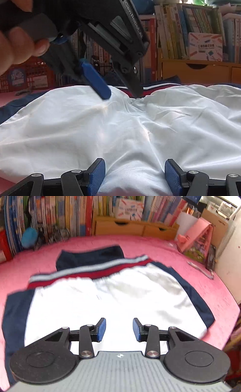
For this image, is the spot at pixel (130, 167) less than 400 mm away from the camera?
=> yes
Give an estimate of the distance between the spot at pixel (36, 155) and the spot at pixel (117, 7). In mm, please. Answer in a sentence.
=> The real-world distance between the spot at pixel (36, 155) and the spot at pixel (117, 7) is approximately 144 mm.
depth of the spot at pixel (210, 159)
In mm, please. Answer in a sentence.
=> Relative to the camera, the spot at pixel (210, 159) sits at a depth of 149 mm.
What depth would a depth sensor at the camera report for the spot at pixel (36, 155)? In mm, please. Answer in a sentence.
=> The spot at pixel (36, 155) has a depth from the camera of 156 mm.
